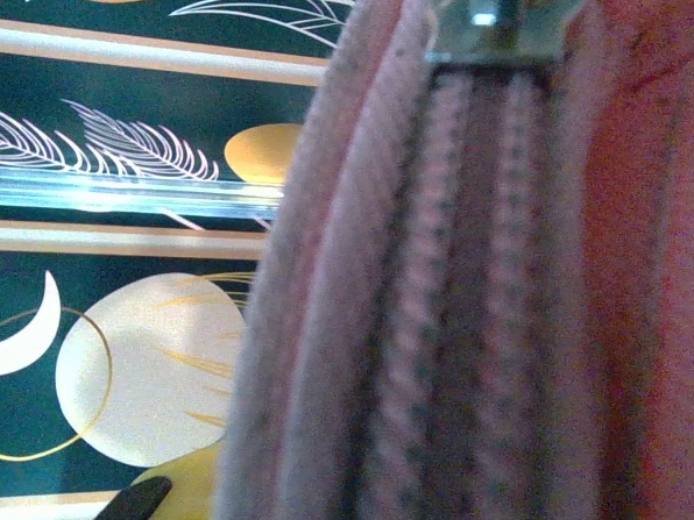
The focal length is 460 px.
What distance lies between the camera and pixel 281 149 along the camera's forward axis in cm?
62.0

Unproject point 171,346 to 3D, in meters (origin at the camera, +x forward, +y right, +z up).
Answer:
(0.625, -0.240, -0.118)

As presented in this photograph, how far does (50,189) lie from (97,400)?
0.310 m

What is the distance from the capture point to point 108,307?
0.623m

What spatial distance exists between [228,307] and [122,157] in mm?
251

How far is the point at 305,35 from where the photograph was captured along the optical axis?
0.444m

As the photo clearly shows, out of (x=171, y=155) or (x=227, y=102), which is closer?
(x=227, y=102)

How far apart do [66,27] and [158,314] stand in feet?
1.185

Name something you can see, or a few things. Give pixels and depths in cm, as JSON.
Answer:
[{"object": "silvery bar", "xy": [113, 193], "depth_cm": 67.4}]

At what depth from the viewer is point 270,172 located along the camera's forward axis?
0.671 m

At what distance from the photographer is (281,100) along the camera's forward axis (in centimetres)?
53.0

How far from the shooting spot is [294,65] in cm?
48.1

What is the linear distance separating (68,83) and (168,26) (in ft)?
0.490

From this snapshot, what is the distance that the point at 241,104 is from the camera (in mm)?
533

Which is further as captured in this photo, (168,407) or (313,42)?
(168,407)

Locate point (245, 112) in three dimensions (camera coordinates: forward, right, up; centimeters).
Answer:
(54.7, -12.1, 17.6)

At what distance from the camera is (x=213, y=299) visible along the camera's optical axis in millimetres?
658

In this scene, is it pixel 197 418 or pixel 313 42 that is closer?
pixel 313 42
